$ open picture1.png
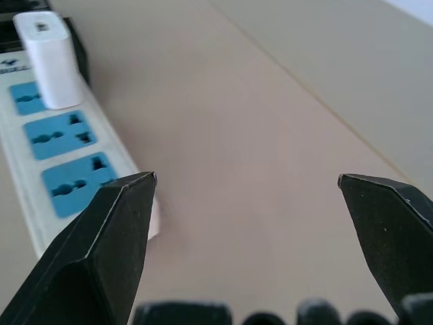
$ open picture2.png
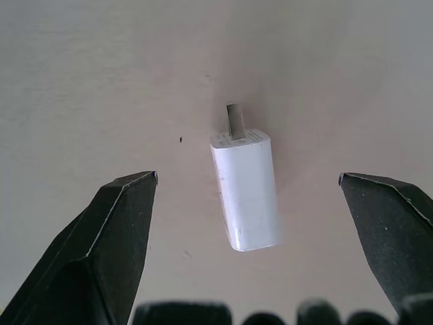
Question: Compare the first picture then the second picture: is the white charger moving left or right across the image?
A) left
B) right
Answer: B) right

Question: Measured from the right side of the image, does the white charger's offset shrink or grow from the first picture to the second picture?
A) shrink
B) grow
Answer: A) shrink

